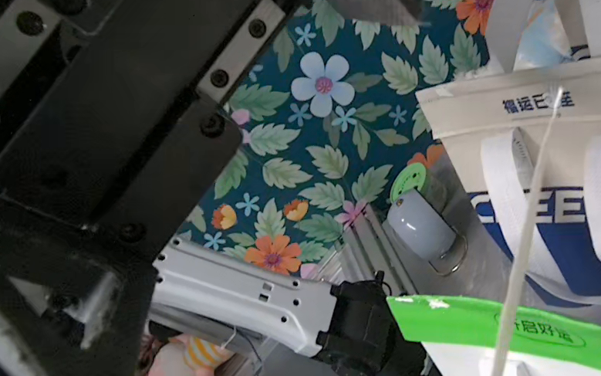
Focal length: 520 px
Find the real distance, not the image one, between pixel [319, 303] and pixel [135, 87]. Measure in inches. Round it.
I'd say 16 in.
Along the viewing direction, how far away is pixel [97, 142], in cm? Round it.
Pixel [97, 142] sits about 18 cm away.
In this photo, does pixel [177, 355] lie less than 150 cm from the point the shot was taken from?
Yes
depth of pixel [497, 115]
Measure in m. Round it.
Depth: 0.32 m.
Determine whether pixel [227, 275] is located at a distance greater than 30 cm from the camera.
Yes
